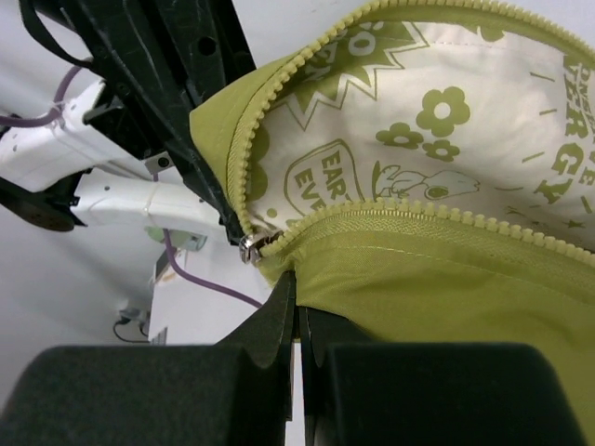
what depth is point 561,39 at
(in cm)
Somewhere near 13.7 cm.
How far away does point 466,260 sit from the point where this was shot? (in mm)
Depth: 104 mm.
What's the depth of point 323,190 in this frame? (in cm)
It's about 15.0 cm away.
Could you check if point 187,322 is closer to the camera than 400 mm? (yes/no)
no
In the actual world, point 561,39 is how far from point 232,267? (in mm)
Looks like 657 mm.
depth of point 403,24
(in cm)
Approximately 12.8 cm.
